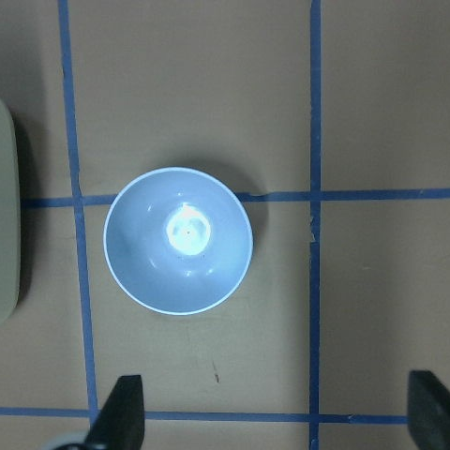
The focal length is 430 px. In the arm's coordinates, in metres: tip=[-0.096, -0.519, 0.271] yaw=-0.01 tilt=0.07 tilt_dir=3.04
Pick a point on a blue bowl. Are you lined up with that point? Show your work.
Blue bowl: pixel (178, 234)
Spot straight below the gripper: (271, 253)
Error right in the image ≈ -0.093 m
Error up in the image ≈ 0.021 m
Image right, in the arm's axes = (cos(yaw), sin(yaw)) = (cos(-0.01), sin(-0.01)) = (1.000, -0.010)
Image up, in the arm's axes = (-sin(yaw), cos(yaw)) = (0.010, 1.000)
Move = error right × image right + error up × image up = -0.093 × (1.000, -0.010) + 0.021 × (0.010, 1.000) = (-0.093, 0.022) m
Goal = tip + move = (-0.096, -0.519) + (-0.093, 0.022) = (-0.189, -0.497) m
Length of the move = √((-0.093)² + 0.022²) = 0.096 m
Lined up (within 0.02 m)? 0.096 ≥ 0.02, so no
